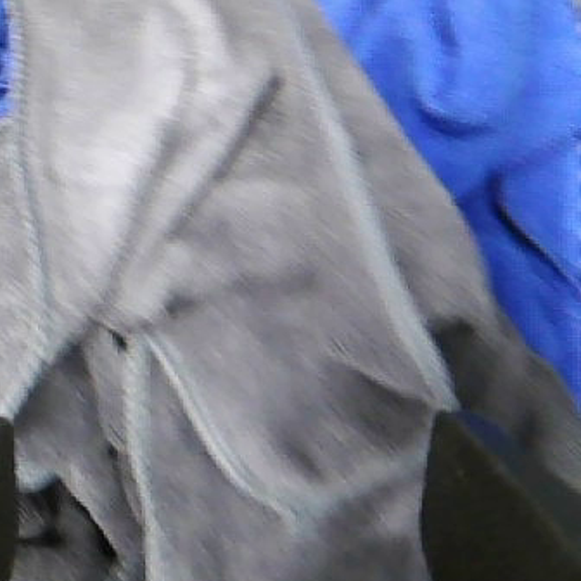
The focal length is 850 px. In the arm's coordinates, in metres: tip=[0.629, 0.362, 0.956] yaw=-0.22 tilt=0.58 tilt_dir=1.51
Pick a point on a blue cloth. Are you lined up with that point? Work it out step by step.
Blue cloth: pixel (460, 21)
Where the gripper would land: (248, 457)
Error right in the picture ≈ 0.066 m
Error up in the picture ≈ 0.137 m
Picture right, in the arm's axes = (cos(yaw), sin(yaw)) = (cos(-0.22), sin(-0.22)) = (0.976, -0.218)
Picture up, in the arm's axes = (-sin(yaw), cos(yaw)) = (0.218, 0.976)
Move = error right × picture right + error up × picture up = 0.066 × (0.976, -0.218) + 0.137 × (0.218, 0.976) = (0.094, 0.119) m
Goal = tip + move = (0.629, 0.362) + (0.094, 0.119) = (0.723, 0.481) m
Distance to move = √(0.094² + 0.119²) = 0.152 m
Lined up (within 0.02 m)? 0.152 ≥ 0.02, so no
